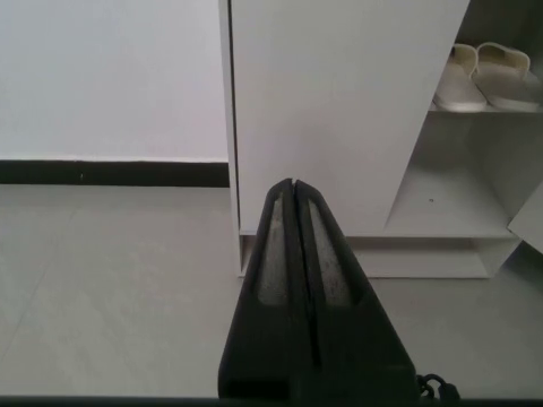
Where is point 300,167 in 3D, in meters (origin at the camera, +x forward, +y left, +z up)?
(0.531, -0.040, 0.051)

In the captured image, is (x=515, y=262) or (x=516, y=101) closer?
(x=516, y=101)

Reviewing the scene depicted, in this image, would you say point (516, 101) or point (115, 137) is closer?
point (516, 101)

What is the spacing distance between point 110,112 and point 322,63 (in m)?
0.540

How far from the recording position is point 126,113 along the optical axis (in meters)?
0.787

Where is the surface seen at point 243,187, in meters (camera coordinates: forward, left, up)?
(0.550, 0.041, 0.024)

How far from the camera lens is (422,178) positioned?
29.94 inches

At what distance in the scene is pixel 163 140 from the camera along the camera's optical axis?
837 millimetres

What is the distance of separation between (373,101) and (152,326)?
53.5 centimetres

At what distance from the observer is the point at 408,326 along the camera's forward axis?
69.7 centimetres

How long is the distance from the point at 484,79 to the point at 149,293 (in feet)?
2.265

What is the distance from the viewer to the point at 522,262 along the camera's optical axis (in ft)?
2.648

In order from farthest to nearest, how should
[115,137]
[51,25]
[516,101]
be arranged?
1. [115,137]
2. [51,25]
3. [516,101]

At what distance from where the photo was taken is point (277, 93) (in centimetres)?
44.7

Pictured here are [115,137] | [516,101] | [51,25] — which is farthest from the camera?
[115,137]

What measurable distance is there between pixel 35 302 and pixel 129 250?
196 millimetres

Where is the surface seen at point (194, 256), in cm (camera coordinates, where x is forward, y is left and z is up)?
(78.2, 16.4, -11.1)

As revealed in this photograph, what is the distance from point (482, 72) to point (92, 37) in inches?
26.71

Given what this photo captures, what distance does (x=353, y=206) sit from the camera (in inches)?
23.52

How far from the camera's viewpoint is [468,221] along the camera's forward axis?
0.686 metres

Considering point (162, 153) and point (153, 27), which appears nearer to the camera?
point (153, 27)

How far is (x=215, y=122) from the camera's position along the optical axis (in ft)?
2.653

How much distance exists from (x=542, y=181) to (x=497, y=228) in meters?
0.117
